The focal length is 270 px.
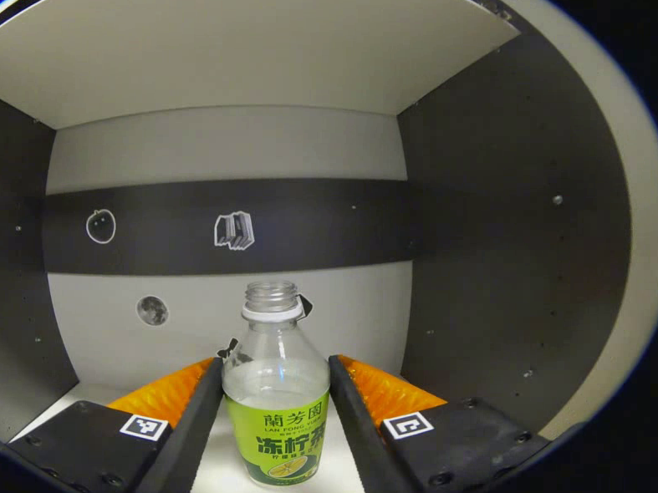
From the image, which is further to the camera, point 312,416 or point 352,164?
point 352,164

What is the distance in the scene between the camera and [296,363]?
0.122 m

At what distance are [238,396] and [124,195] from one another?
262 mm

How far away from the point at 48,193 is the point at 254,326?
325mm

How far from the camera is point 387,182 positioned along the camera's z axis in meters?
0.335

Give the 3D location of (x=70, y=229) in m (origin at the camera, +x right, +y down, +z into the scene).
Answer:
(-0.294, -0.019, 0.200)

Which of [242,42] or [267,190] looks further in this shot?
[267,190]

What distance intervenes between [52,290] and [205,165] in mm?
273

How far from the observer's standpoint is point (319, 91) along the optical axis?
10.32 inches

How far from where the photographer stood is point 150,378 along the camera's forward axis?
0.244 meters

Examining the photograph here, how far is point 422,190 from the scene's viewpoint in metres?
0.317

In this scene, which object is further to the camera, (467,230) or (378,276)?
(378,276)

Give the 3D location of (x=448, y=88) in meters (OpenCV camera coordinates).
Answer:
(0.146, -0.192, 0.229)

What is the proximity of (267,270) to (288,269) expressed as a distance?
0.025 metres

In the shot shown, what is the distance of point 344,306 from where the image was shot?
32.4cm

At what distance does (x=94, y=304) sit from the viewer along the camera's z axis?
8.51 inches

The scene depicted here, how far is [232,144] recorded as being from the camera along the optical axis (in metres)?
0.266

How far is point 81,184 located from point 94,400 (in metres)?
0.343

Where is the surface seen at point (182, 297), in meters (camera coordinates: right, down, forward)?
(-0.157, 0.067, 0.256)

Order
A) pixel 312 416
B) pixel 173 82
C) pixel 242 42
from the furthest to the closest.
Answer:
pixel 173 82
pixel 242 42
pixel 312 416

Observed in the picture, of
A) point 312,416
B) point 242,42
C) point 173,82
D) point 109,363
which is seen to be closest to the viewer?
point 312,416

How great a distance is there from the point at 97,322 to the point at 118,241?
0.397 feet

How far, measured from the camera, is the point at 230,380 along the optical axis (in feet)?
0.382
